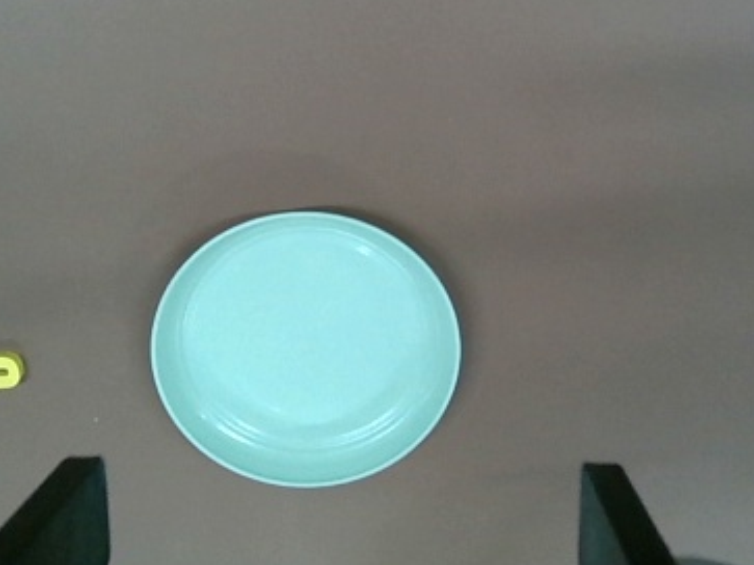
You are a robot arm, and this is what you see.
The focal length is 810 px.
How far is the blue plate located at (304, 345) displaced sideways from the gripper fingers, in cm? Count left as positive.
=> 5.2
how far till the fingertips are even with the blue plate located at (304, 345)
Give it in cm.
=> 36.6
